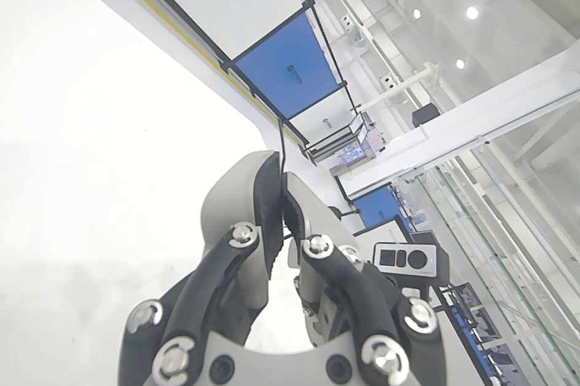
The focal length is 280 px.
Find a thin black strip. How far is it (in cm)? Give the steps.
Position in the image: (308, 2)
Edge pixels: (234, 62), (313, 0)
Span in pixels = √((313 - 234)² + (62 - 0)²) = 100 px
True span ≈ 88.4 cm
Distance = focal length × true span / span in pixels = 280 × 88.4 / 100 = 247.5 cm
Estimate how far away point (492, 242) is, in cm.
450.8
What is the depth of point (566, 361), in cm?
365.7
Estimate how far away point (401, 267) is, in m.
0.268
